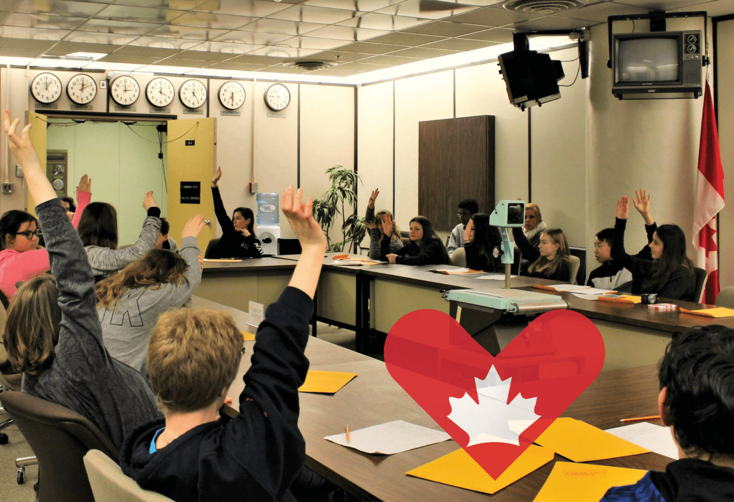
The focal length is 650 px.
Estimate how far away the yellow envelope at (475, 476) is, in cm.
156.2
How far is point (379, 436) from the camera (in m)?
1.802
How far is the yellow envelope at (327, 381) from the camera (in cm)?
238.7
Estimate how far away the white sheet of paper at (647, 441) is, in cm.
180.1
